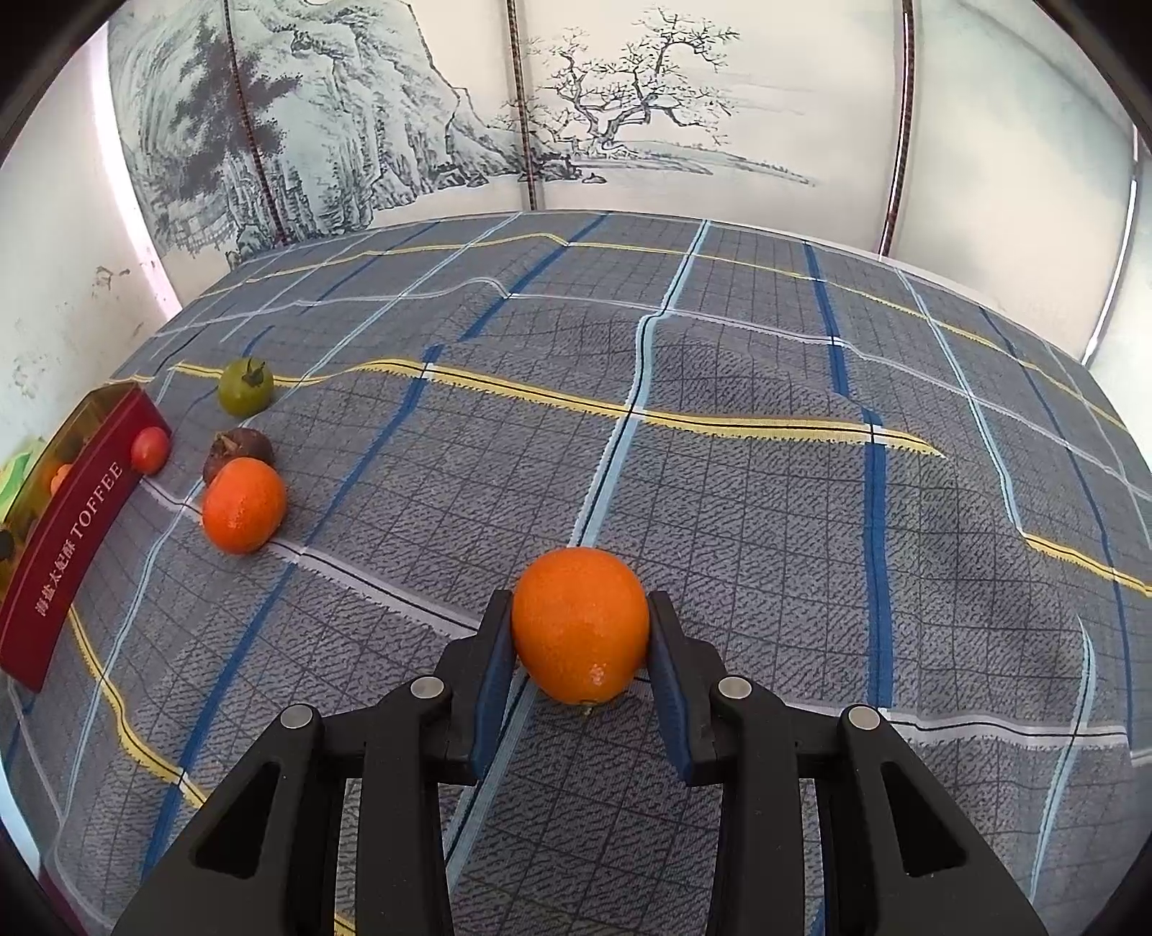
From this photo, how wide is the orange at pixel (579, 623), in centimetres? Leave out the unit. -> 3.3
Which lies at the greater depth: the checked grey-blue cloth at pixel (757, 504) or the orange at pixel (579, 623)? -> checked grey-blue cloth
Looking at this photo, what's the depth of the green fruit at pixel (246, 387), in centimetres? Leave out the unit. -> 20.0
